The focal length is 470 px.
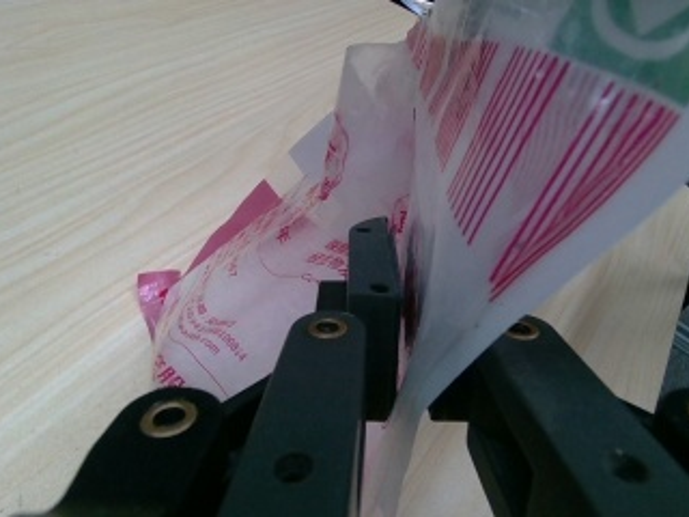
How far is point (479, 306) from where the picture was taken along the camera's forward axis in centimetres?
7.0

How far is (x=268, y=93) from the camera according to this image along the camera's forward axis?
1.089 feet

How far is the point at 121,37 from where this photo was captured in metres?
0.342

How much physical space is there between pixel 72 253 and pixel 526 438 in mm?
219

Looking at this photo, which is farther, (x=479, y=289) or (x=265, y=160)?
(x=265, y=160)

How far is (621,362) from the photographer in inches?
9.34

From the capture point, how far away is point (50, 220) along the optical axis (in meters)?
0.226

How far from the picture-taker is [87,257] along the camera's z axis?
0.217 metres

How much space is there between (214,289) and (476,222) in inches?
6.04

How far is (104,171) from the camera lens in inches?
9.98

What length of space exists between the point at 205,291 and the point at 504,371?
0.160 meters

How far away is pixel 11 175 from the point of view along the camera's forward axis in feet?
0.787

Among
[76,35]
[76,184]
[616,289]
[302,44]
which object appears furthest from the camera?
[302,44]

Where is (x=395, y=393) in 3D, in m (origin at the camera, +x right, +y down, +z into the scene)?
(0.009, 0.025, 0.086)

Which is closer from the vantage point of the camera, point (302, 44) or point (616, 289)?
point (616, 289)

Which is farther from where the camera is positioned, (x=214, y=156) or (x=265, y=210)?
(x=214, y=156)

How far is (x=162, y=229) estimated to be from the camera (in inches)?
9.28

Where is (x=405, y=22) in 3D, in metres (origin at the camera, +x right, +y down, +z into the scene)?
(0.062, -0.238, 0.466)

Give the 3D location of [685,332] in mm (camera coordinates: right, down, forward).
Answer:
(906, 197, 1190)

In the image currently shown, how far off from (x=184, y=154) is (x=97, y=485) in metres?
0.250

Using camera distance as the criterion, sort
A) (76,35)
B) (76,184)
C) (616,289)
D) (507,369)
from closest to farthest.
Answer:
(507,369) → (76,184) → (616,289) → (76,35)
